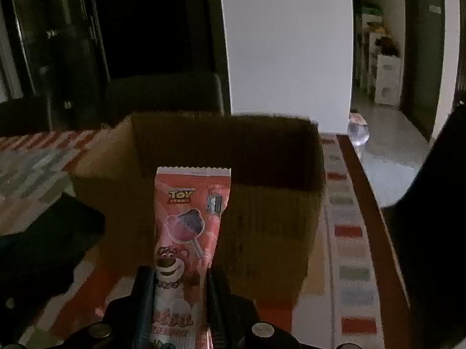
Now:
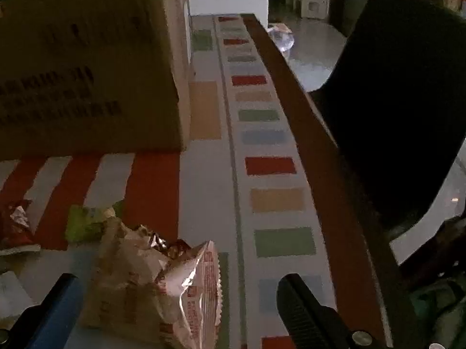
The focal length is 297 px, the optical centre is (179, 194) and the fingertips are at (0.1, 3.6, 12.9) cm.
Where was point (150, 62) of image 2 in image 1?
[295, 251]
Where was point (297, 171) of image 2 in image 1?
[378, 332]
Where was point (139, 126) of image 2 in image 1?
[267, 286]
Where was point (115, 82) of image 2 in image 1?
[261, 257]
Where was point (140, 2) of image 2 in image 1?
[302, 213]
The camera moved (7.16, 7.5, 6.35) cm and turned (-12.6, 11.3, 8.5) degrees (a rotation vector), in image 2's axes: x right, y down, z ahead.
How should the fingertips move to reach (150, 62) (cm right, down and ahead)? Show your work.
In image 1: (295, 251)
Lens distortion: too large to triangulate
Depth by eye ≈ 19.0 cm
Right of the camera ≈ -2.0 cm
Down from the camera ≈ -9.1 cm
From the fingertips = (right, down, depth) - fingertips = (-2.0, -9.1, 19.0) - (0.1, 3.6, 12.9) = (-2.1, -12.7, 6.1) cm
Would the fingertips close on that exact spot? no
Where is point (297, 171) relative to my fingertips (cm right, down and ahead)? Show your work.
In image 1: (378, 332)
Lens distortion: too large to triangulate
Depth by eye ≈ 23.0 cm
Right of the camera ≈ 9.7 cm
Down from the camera ≈ -1.9 cm
From the fingertips = (right, down, depth) - fingertips = (9.7, -1.9, 23.0) - (0.1, 3.6, 12.9) = (9.6, -5.5, 10.1) cm
Would the fingertips close on that exact spot? no
